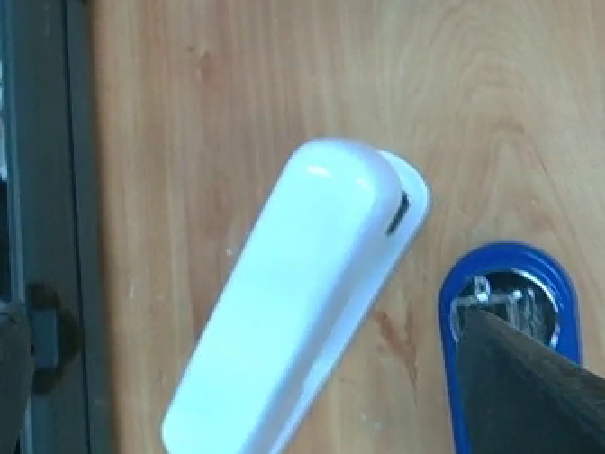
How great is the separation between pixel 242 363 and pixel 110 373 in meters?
0.085

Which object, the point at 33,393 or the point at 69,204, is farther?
the point at 69,204

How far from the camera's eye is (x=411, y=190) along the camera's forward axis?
225mm

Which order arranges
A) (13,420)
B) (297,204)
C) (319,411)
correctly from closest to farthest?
(13,420) → (297,204) → (319,411)

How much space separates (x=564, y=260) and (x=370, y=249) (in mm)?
56

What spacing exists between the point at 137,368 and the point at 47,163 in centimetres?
7.7

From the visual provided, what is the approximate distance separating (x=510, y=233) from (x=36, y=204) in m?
0.142

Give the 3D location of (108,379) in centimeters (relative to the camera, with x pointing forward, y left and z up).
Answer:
(27.1, 6.9, -5.4)

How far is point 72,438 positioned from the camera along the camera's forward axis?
24.1 cm

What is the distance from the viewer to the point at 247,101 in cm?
25.7

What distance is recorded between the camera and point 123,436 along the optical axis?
268 mm

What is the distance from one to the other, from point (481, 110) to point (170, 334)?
124 millimetres

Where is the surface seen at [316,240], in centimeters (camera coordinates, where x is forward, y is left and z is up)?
(19.5, -0.3, -0.3)

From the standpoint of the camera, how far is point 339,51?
0.808 ft

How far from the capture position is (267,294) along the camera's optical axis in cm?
20.1

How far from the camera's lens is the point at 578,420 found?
98 millimetres

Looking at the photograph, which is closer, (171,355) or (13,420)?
(13,420)

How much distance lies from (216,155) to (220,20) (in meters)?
0.046

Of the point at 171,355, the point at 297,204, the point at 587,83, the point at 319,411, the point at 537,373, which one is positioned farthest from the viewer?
the point at 171,355

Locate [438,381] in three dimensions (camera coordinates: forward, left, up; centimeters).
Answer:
(23.0, -3.9, -4.5)

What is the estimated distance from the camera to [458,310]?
218 millimetres

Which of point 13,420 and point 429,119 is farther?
point 429,119

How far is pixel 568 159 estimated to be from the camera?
220 mm
